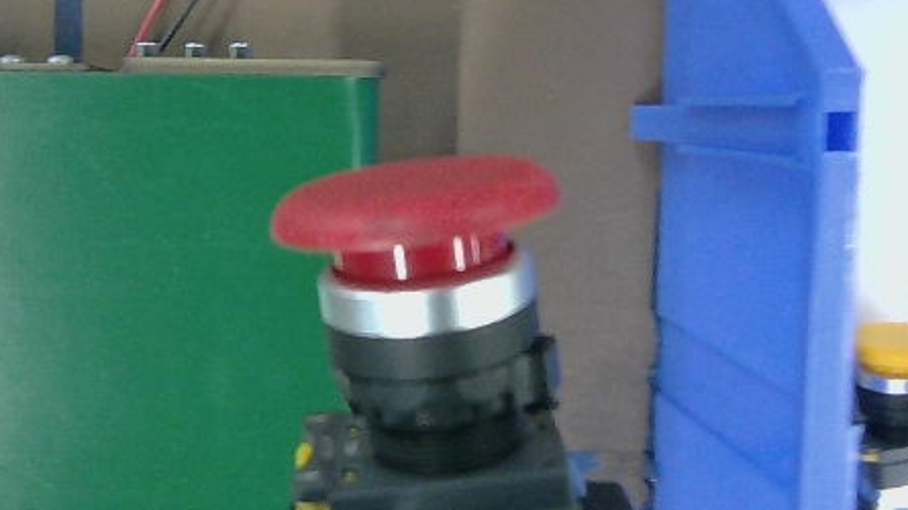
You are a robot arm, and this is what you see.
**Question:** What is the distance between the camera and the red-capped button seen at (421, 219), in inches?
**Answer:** 5.2 inches

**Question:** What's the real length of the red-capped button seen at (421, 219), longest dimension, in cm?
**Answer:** 4.3 centimeters

